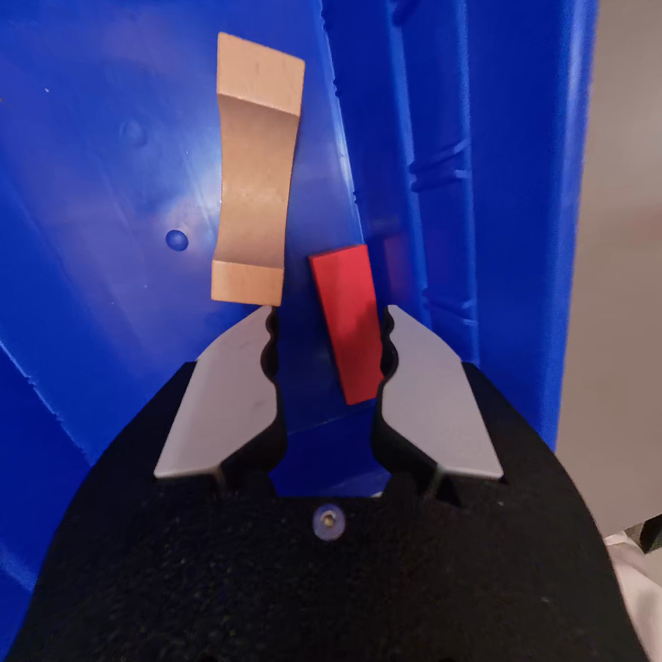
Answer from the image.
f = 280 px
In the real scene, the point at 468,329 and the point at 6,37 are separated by 7.8 inches, point to point.
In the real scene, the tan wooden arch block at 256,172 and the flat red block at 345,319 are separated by 3.2 inches, point to point.
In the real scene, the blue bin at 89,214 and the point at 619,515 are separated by 22.0 inches, point to point.
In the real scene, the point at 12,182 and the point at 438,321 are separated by 7.2 inches, point to point.
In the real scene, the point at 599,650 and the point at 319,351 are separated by 5.6 inches, point to point.
